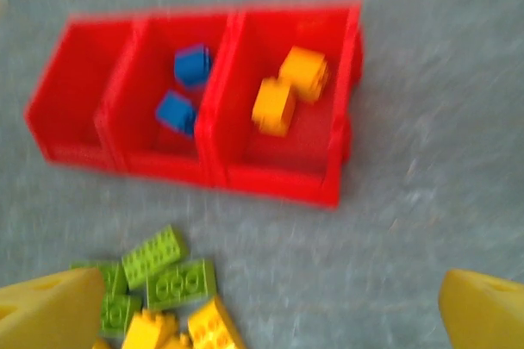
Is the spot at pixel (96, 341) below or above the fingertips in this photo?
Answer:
below
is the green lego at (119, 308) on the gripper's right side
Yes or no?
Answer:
no
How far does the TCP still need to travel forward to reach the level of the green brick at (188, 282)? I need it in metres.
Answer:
0.163 metres
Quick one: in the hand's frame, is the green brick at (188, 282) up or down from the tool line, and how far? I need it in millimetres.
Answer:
169 millimetres down
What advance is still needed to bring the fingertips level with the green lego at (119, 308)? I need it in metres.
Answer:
0.162 metres
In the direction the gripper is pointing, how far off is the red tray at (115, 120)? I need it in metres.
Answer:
0.261 metres
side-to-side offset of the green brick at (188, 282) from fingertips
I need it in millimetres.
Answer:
78 millimetres left
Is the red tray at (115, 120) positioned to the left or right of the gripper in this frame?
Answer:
left
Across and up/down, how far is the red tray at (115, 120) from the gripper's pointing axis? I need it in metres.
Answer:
0.161 metres left, 0.044 metres down
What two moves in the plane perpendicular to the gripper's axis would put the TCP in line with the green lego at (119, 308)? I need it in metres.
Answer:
0.150 metres left, 0.203 metres down
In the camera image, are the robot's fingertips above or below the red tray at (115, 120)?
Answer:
below
